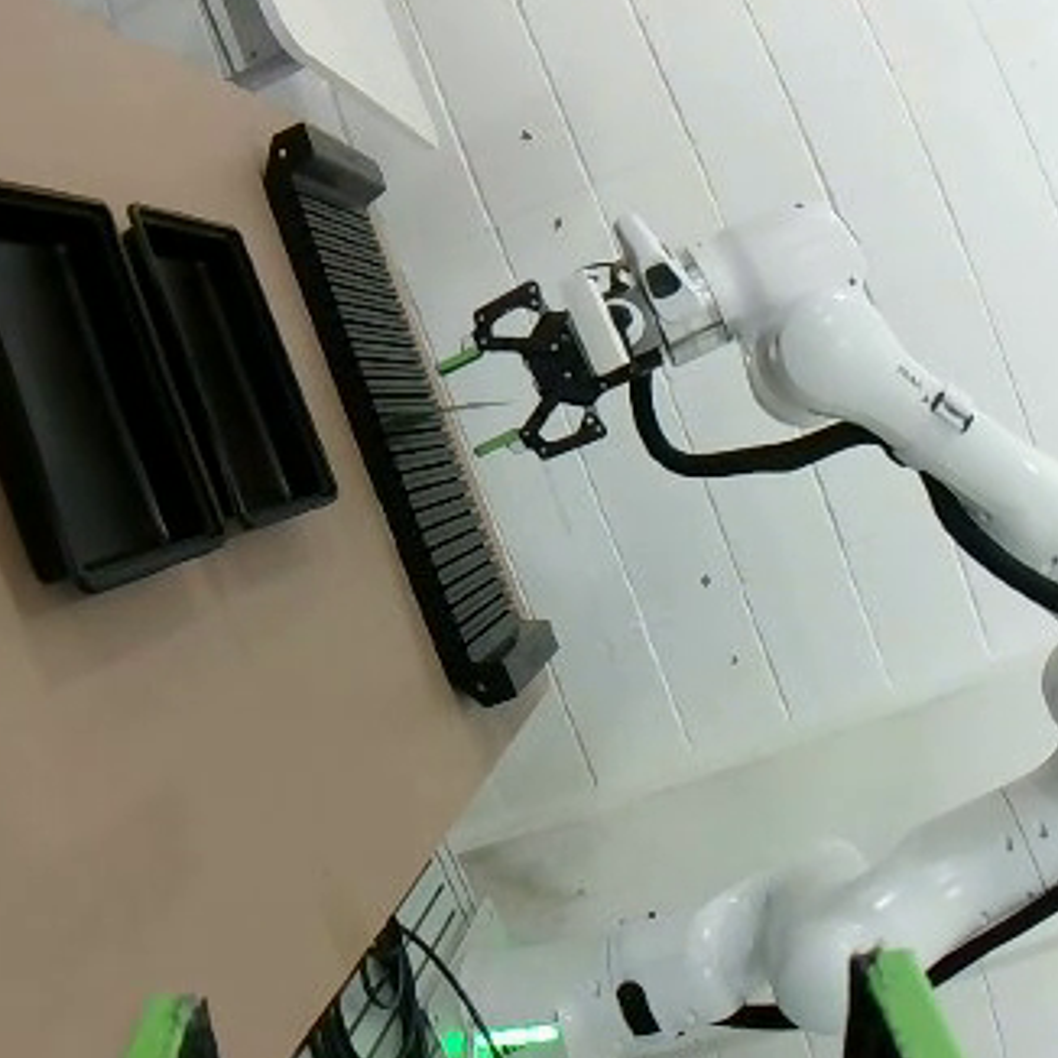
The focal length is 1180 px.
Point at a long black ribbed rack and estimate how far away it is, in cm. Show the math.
Position in the image: (322, 180)
Endpoints: (301, 128), (514, 696)
Apparent span = √((514 − 301)² + (696 − 128)²) = 607 px
Actual span ≈ 47.2 cm
Depth = focal length × actual span / apparent span = 1180 × 47.2 / 607 = 91.8 cm
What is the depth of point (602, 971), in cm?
101.2
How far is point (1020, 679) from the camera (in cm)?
195.8
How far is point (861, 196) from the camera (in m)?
1.918
